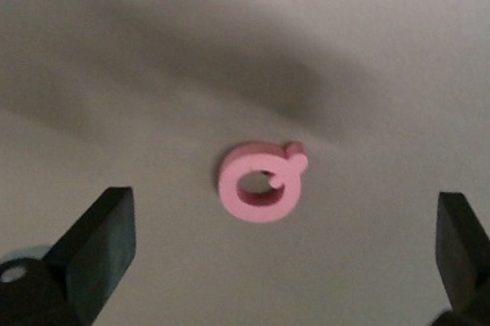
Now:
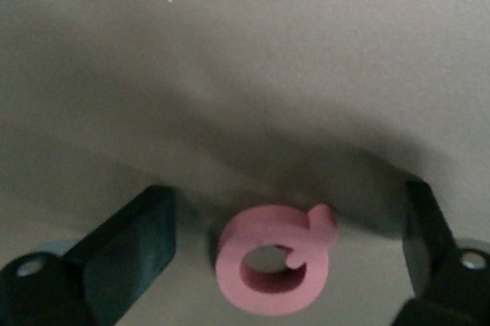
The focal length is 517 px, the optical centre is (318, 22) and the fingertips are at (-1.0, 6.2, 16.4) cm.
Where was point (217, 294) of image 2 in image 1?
[219, 205]
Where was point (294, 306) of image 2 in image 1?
[277, 215]
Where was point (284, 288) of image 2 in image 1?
[269, 202]
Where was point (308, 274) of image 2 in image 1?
[287, 192]
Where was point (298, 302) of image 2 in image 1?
[280, 212]
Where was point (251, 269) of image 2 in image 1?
[242, 190]
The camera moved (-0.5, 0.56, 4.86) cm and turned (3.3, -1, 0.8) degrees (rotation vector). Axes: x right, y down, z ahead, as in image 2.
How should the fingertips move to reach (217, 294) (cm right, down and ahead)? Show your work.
Same point in image 1: (219, 205)
Lens distortion: small
Corrected for the turn = (219, 205) rotated by (-3.3, 1, -0.8) degrees = (229, 240)
Disparity in y = 240 − 294 = -54 px
Pixels from centre = 240 − 22 = 218 px
Depth = (focal length × move down − pixels from centre × move ahead) / disparity = (517 × 0.56 − 218 × 4.86) / (-54) = (289.52 − 1059.48) / (-54) = -769.96 / (-54) = 14.3 cm
Right of the camera = (x − centre x) × depth / focal length = (217 − 318) × 14.3 / 517 = -2.8 cm
Down from the camera = (y − centre y) × depth / focal length = (294 − 22) × 14.3 / 517 = 7.5 cm
From the fingertips = (right, down, depth) − fingertips = (-2.8, 7.5, 14.3) − (-1.0, 6.2, 16.4) = (-1.8, 1.3, -2.1) cm
Would closing now pinch that exact spot? maybe
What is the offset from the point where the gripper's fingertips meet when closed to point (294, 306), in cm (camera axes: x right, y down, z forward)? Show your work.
Same point in image 1: (277, 215)
Lens distortion: small
Corrected for the turn = (277, 215) rotated by (-3.3, 1, -0.8) degrees = (288, 250)
Disparity in y = 250 − 306 = -56 px
Pixels from centre = 250 − 22 = 228 px
Depth = (focal length × move down − pixels from centre × move ahead) / disparity = (517 × 0.56 − 228 × 4.86) / (-56) = (289.52 − 1108.08) / (-56) = -818.56 / (-56) = 14.6 cm
Right of the camera = (x − centre x) × depth / focal length = (294 − 318) × 14.6 / 517 = -0.7 cm
Down from the camera = (y − centre y) × depth / focal length = (306 − 22) × 14.6 / 517 = 8.0 cm
From the fingertips = (right, down, depth) − fingertips = (-0.7, 8.0, 14.6) − (-1.0, 6.2, 16.4) = (0.3, 1.8, -1.8) cm
Would closing now pinch that exact spot? maybe
